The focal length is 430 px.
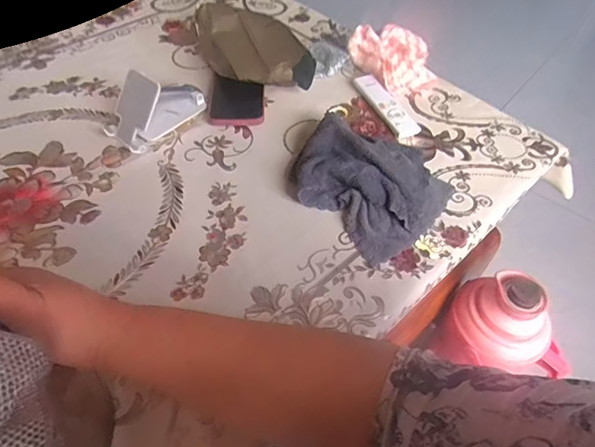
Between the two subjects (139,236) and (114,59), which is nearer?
(139,236)

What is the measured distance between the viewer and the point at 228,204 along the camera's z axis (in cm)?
52.7

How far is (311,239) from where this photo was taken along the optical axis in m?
0.50

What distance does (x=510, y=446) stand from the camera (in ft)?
0.78

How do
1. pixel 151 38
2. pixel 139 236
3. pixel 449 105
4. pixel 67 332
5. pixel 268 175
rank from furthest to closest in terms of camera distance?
pixel 151 38, pixel 449 105, pixel 268 175, pixel 139 236, pixel 67 332

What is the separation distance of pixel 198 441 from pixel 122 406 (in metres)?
0.08

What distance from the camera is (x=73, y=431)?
1.082 feet

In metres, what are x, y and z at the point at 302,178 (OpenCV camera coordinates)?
(0.005, -0.054, 0.520)

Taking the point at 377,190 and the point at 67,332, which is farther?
the point at 377,190

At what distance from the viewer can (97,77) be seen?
681 millimetres

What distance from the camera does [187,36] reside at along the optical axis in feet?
2.51

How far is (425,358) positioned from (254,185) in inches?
12.10

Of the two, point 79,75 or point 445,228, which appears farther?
point 79,75

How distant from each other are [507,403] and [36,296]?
0.30 meters

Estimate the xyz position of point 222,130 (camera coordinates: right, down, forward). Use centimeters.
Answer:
(-10.7, -13.2, 61.0)

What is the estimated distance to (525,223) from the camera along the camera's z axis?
1286 mm

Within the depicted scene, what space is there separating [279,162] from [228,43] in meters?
0.22

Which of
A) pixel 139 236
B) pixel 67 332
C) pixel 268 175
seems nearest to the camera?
pixel 67 332

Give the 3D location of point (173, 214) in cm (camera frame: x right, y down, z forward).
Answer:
(-14.8, -1.0, 51.3)

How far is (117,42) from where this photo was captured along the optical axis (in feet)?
2.43

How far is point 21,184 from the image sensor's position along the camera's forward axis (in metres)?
0.54

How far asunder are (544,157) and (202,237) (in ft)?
1.56

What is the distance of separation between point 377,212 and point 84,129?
418mm
